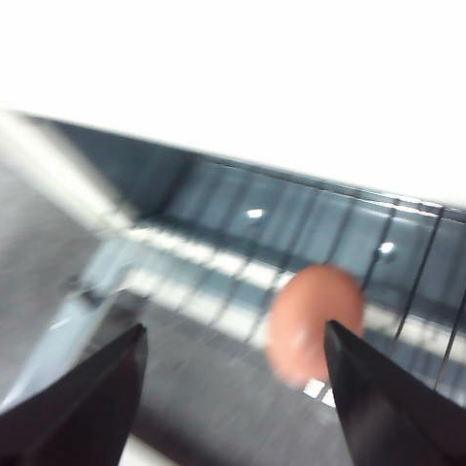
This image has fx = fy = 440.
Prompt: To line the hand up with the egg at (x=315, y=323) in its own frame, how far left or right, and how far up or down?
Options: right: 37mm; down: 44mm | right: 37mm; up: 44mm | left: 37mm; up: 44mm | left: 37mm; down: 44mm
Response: right: 37mm; down: 44mm

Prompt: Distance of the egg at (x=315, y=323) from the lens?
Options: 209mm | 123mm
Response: 209mm

